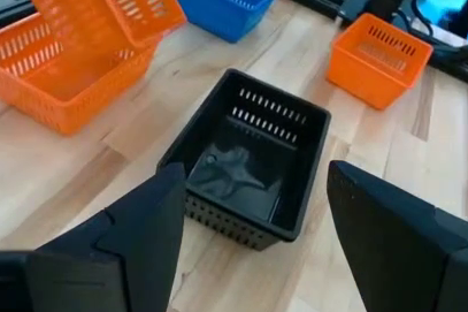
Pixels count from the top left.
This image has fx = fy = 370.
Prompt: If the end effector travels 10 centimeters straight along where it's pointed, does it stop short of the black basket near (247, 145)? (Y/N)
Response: Y

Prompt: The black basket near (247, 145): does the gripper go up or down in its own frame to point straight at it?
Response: down

